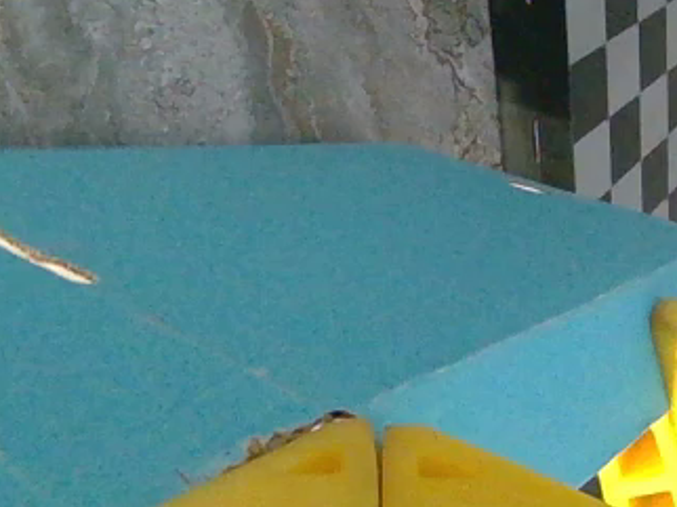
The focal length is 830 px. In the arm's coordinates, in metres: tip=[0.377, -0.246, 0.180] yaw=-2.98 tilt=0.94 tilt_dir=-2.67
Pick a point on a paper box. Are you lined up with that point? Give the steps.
Paper box: at (97, 364)
Where the gripper would land if lowered straight down: (261, 418)
Error right in the picture ≈ -0.010 m
Error up in the picture ≈ 0.005 m
Picture right, in the arm's axes = (cos(yaw), sin(yaw)) = (cos(-2.98), sin(-2.98)) = (-0.987, -0.161)
Picture up, in the arm's axes = (-sin(yaw), cos(yaw)) = (0.161, -0.987)
Move = error right * picture right + error up * picture up = -0.010 * (-0.987, -0.161) + 0.005 * (0.161, -0.987) = (0.011, -0.003) m
New position = tip + move = (0.377, -0.246) + (0.011, -0.003) = (0.388, -0.249) m
Distance to move = sqrt(0.011^2 + (-0.003)^2) = 0.011 m
Lined up (within 0.02 m)? 0.011 < 0.02, so yes
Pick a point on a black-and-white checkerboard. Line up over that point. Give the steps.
Black-and-white checkerboard: at (623, 7)
Where the gripper would land if lowered straight down: (261, 418)
Error right in the picture ≈ 0.352 m
Error up in the picture ≈ 0.043 m
Picture right, in the arm's axes = (cos(yaw), sin(yaw)) = (cos(-2.98), sin(-2.98)) = (-0.987, -0.161)
Picture up, in the arm's axes = (-sin(yaw), cos(yaw)) = (0.161, -0.987)
Move = error right * picture right + error up * picture up = 0.352 * (-0.987, -0.161) + 0.043 * (0.161, -0.987) = (-0.341, -0.099) m
New position = tip + move = (0.377, -0.246) + (-0.341, -0.099) = (0.036, -0.345) m
Distance to move = sqrt((-0.341)^2 + (-0.099)^2) = 0.355 m
Lined up before the move (within 0.02 m)? 0.355 >= 0.02, so no
